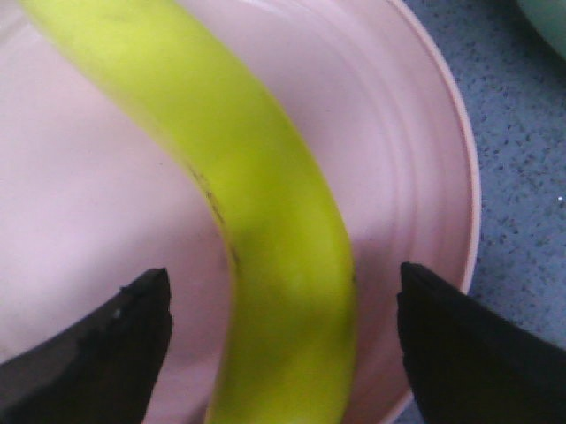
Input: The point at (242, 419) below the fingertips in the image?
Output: yes
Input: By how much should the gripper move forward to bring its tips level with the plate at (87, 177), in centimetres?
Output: 4.7
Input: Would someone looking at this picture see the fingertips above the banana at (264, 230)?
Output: no
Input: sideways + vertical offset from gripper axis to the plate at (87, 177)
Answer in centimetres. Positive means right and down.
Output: (-6.6, -2.4)
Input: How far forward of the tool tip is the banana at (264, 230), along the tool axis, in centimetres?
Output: 1.7
